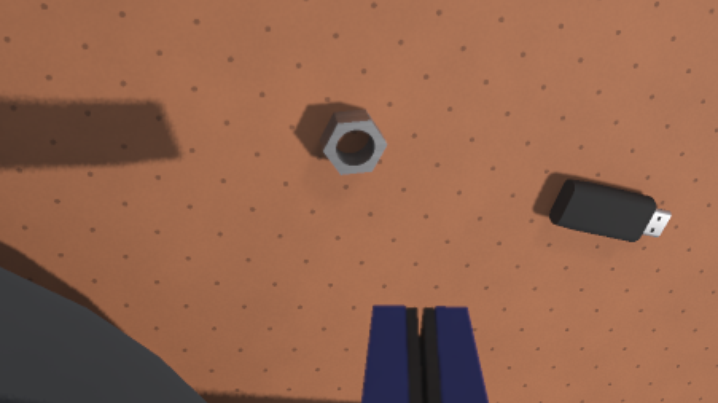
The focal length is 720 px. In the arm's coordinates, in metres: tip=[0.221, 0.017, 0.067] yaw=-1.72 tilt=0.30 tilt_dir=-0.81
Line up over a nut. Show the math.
Nut: at (355, 158)
Where the gripper would land: (362, 183)
Offset right in the image ≈ -0.002 m
Offset up in the image ≈ 0.009 m
Image right, in the arm's axes = (cos(yaw), sin(yaw)) = (cos(-1.72), sin(-1.72)) = (-0.149, -0.989)
Image up, in the arm's axes = (-sin(yaw), cos(yaw)) = (0.989, -0.149)
Move = offset right × image right + offset up × image up = -0.002 × (-0.149, -0.989) + 0.009 × (0.989, -0.149) = (0.009, 0.001) m
Target = tip + move = (0.221, 0.017) + (0.009, 0.001) = (0.230, 0.018) m
Length of the move = √(0.009² + 0.001²) = 0.009 m
Already lined up (within 0.02 m)? 0.009 < 0.02, so yes
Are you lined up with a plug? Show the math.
Plug: at (607, 211)
Where the gripper would land: (362, 183)
Offset right in the image ≈ 0.063 m
Offset up in the image ≈ -0.010 m
Image right, in the arm's axes = (cos(yaw), sin(yaw)) = (cos(-1.72), sin(-1.72)) = (-0.149, -0.989)
Image up, in the arm's axes = (-sin(yaw), cos(yaw)) = (0.989, -0.149)
Move = offset right × image right + offset up × image up = 0.063 × (-0.149, -0.989) + (-0.010) × (0.989, -0.149) = (-0.019, -0.061) m
Target = tip + move = (0.221, 0.017) + (-0.019, -0.061) = (0.202, -0.044) m
Length of the move = √((-0.019)² + (-0.061)²) = 0.064 m
Lined up (within 0.02 m)? 0.064 ≥ 0.02, so no
